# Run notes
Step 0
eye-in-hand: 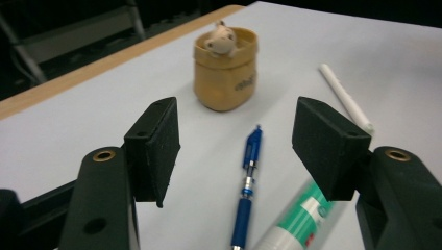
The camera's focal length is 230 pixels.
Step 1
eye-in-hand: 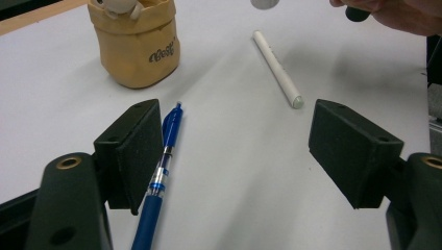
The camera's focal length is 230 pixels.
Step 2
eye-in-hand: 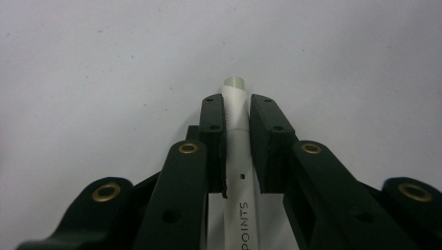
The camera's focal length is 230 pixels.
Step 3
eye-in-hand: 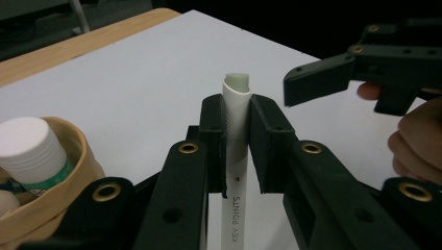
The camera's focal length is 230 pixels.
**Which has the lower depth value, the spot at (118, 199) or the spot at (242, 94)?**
spot at (118, 199)

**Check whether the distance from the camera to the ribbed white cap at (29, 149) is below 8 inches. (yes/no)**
Yes

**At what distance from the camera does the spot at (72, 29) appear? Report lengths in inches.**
64.0

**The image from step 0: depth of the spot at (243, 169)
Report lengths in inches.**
8.8

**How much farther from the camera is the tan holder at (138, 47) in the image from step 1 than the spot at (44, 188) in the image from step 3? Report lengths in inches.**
3.3

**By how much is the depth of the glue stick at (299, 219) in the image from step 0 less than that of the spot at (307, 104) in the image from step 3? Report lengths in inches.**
5.5

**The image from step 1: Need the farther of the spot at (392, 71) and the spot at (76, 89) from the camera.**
spot at (392, 71)

